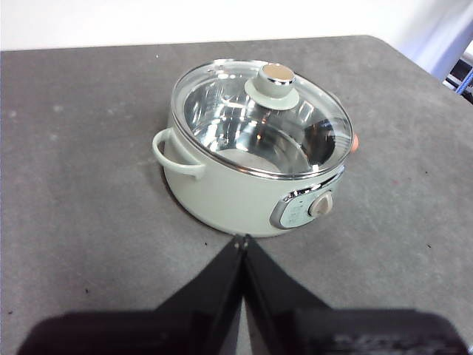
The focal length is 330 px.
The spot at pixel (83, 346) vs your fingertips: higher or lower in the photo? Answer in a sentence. In the photo, the spot at pixel (83, 346) appears lower than the fingertips.
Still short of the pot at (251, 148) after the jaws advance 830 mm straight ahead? no
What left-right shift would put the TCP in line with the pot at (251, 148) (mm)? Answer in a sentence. Lining my fingers up with the pot at (251, 148) takes a sideways move of 16 mm right.
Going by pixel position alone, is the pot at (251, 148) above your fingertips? Yes.
